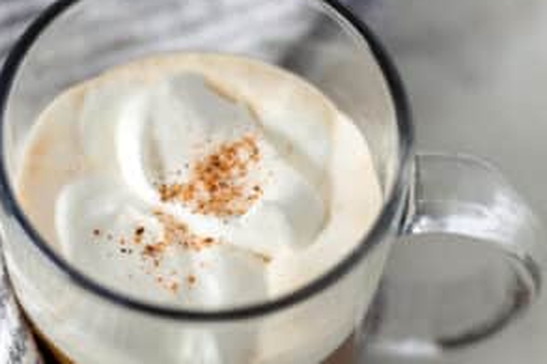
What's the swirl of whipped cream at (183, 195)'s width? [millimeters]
~50 millimeters

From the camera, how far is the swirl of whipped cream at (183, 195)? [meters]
~0.522 meters

